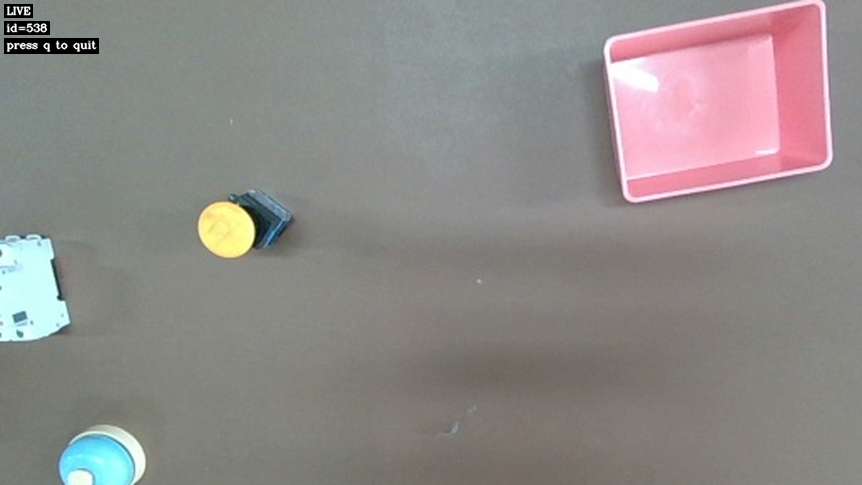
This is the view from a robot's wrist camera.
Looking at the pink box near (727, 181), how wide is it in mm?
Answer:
I'd say 151 mm.
